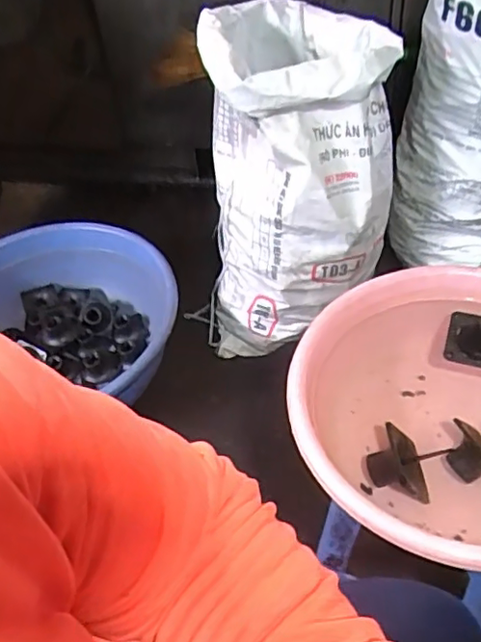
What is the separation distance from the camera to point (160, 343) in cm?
158.8

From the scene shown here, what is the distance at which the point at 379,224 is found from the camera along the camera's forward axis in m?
1.326

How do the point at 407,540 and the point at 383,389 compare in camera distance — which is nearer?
the point at 407,540

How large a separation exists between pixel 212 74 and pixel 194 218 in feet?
2.765

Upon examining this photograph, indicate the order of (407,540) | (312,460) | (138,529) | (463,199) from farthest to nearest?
(463,199) → (312,460) → (407,540) → (138,529)

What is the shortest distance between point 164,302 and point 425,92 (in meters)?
0.792

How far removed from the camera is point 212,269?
2.044 meters

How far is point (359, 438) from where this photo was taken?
2.639 ft

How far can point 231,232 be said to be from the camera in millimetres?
1374

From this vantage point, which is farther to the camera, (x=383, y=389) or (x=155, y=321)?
(x=155, y=321)

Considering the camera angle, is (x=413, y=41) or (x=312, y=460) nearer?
(x=312, y=460)

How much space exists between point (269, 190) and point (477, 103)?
1.474 feet

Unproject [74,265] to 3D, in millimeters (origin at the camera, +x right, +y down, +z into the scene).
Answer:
(-453, -152, 1639)

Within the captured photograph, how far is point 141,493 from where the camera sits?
25.9 centimetres

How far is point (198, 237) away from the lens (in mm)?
1992

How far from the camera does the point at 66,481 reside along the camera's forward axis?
220 millimetres

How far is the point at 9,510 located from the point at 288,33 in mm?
1334

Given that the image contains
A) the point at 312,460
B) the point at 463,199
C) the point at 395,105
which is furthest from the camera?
the point at 395,105

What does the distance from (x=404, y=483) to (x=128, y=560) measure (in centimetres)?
56.2

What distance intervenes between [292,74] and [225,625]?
3.326 feet

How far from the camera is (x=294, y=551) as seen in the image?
29.4 cm

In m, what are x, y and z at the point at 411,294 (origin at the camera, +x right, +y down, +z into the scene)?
(0.248, -0.039, 0.870)

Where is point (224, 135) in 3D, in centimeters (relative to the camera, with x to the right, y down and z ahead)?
(-3.4, -38.6, 125.6)
